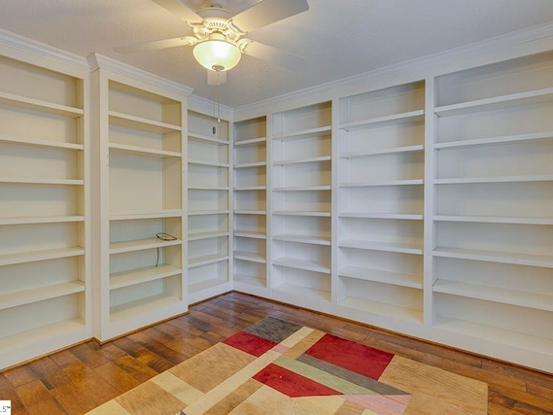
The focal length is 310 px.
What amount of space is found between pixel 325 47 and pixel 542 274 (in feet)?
8.49

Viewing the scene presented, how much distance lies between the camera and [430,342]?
281 cm

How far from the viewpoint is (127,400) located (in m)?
2.03

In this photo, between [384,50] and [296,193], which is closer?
[384,50]

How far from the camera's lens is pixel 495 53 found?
8.13 feet

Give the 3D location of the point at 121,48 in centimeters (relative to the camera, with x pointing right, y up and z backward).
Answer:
(-92, 95, -187)

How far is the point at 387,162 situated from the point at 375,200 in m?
0.42

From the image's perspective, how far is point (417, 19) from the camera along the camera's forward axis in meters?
2.17

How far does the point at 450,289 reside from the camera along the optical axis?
8.97ft

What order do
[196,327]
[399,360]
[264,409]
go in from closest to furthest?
[264,409] → [399,360] → [196,327]

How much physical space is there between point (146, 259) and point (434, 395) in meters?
2.99

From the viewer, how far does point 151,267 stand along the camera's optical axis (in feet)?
11.5

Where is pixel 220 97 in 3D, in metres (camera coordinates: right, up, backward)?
(-0.69, 1.35, -3.83)

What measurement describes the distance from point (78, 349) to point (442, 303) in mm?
3357

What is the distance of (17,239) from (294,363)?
2.51 m

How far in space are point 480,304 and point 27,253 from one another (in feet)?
13.1

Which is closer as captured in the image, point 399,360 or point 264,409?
point 264,409

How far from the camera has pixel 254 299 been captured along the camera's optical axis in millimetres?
4000

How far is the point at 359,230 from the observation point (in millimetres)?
3523

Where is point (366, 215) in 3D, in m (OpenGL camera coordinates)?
(0.92, -0.08, -3.17)

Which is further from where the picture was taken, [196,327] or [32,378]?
[196,327]

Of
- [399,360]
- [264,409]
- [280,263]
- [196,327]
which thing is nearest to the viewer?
[264,409]

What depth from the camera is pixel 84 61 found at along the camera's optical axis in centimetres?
275
